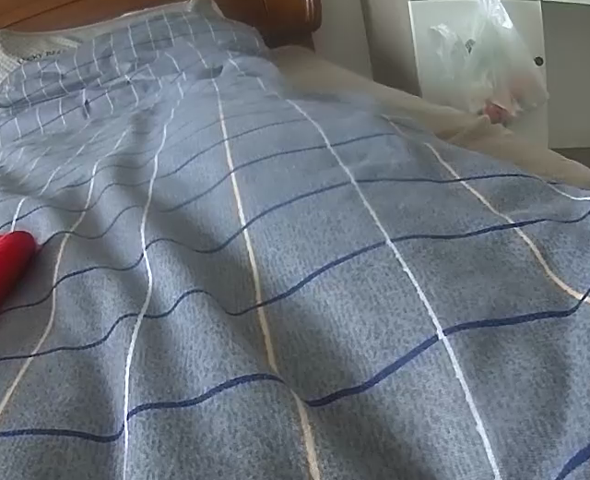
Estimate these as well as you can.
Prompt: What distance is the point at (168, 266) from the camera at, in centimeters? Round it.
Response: Roughly 21 centimeters.

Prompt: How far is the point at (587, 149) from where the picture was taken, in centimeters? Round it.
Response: The camera is 194 centimeters from the point at (587, 149).

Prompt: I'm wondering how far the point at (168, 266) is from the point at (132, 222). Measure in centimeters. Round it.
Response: I'd say 6 centimeters.

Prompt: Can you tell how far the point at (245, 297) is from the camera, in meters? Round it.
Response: About 0.18 meters from the camera.

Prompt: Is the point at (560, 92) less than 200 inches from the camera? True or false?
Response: True

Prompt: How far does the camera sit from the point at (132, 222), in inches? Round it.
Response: It's roughly 10 inches from the lens.

